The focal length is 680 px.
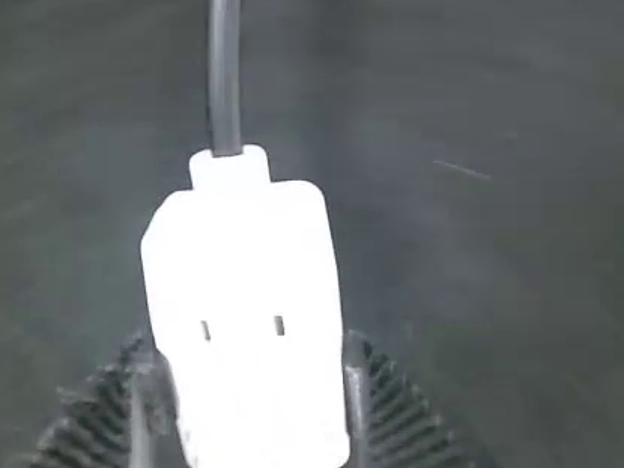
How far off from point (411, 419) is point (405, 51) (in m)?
0.07

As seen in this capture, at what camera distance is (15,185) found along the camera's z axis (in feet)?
0.44

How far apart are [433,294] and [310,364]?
0.04m

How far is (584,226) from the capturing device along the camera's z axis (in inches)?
6.00

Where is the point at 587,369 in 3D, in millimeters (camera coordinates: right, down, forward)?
(66, 32, 165)

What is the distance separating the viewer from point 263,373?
11.8 cm

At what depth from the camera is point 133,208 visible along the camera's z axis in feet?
0.46

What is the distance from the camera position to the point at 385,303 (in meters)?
0.15

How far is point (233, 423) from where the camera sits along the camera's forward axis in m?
0.12

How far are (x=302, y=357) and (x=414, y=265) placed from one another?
0.140 ft

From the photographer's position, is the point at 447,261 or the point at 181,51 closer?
the point at 181,51

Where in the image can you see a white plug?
(244, 277)

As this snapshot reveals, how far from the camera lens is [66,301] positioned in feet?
0.47

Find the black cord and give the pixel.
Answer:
(223, 36)

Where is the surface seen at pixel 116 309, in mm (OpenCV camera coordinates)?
(-42, 16, 146)

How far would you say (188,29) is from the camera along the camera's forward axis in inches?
5.12

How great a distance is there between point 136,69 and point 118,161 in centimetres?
1.8
